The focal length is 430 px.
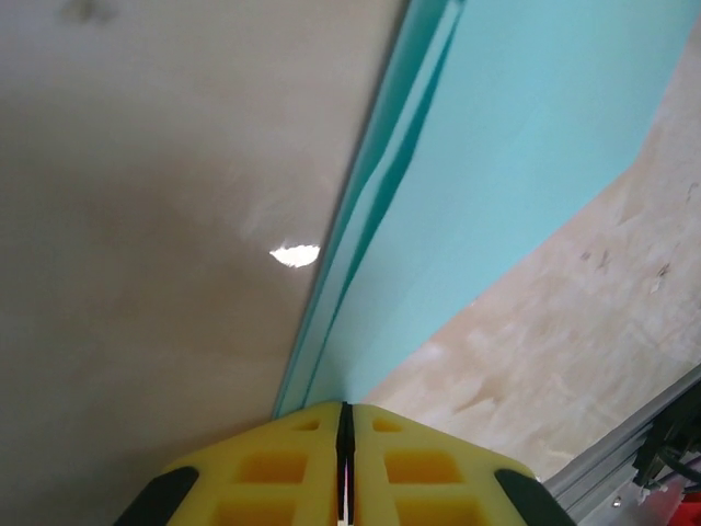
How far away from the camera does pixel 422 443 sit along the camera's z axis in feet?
0.236

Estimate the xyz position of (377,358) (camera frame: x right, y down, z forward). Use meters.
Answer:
(0.007, 0.020, 0.095)

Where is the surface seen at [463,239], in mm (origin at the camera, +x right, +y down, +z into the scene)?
(27, -6, 95)

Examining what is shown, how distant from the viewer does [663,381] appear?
26.9 cm

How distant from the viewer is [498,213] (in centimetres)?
9.9

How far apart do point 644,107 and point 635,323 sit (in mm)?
111

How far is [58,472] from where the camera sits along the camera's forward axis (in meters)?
0.063

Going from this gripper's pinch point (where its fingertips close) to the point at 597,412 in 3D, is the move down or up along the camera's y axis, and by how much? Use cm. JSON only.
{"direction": "down", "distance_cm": 3.8}

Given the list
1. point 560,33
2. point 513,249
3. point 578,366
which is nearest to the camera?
point 560,33

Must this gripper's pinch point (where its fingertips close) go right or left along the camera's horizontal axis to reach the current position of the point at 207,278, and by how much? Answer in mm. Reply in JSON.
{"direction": "left", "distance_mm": 21}

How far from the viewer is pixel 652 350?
0.224 meters

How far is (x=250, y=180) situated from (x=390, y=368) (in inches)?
2.25

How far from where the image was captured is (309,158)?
0.215ft

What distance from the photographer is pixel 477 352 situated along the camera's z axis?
11.9cm

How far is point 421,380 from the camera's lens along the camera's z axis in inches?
4.27

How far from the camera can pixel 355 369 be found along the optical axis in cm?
9.2

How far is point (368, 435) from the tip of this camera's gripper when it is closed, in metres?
0.021

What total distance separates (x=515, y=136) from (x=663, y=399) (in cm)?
29.9

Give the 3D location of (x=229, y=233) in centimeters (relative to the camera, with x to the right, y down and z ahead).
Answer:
(-1.7, -0.5, 6.3)

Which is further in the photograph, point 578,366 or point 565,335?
point 578,366

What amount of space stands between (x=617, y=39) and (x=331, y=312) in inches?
3.57

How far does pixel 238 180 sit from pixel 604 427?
0.828 feet

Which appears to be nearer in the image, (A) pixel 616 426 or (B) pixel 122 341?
(B) pixel 122 341

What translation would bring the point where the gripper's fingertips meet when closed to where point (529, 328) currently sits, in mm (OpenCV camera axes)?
(56, -16, 37)

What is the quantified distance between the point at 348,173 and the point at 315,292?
0.070ft

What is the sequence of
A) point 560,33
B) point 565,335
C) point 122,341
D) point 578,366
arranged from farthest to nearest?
point 578,366
point 565,335
point 560,33
point 122,341

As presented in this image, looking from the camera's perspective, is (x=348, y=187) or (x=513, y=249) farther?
(x=513, y=249)
